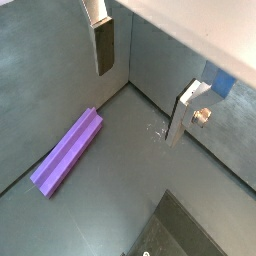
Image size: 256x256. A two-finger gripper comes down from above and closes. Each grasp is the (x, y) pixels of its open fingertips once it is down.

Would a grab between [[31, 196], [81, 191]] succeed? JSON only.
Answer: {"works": false, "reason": "off_balance"}

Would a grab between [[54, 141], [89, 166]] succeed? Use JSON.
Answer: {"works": true}

